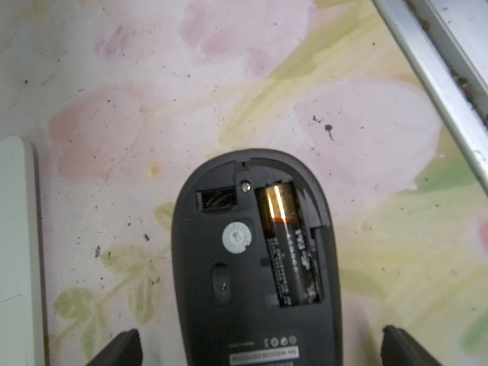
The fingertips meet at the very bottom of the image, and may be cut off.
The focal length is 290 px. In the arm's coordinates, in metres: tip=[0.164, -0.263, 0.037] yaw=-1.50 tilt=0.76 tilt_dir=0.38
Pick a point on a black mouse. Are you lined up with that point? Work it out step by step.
Black mouse: at (251, 289)
Spot straight below the gripper: (262, 346)
Gap right in the picture ≈ -0.003 m
Gap up in the picture ≈ 0.017 m
Picture right, in the arm's axes = (cos(yaw), sin(yaw)) = (cos(-1.50), sin(-1.50)) = (0.071, -0.997)
Picture up, in the arm's axes = (-sin(yaw), cos(yaw)) = (0.997, 0.071)
Move = gap right × picture right + gap up × picture up = -0.003 × (0.071, -0.997) + 0.017 × (0.997, 0.071) = (0.017, 0.004) m
Target = tip + move = (0.164, -0.263) + (0.017, 0.004) = (0.181, -0.259) m
Length of the move = √(0.017² + 0.004²) = 0.017 m
Lined up (within 0.02 m)? 0.017 < 0.02, so yes
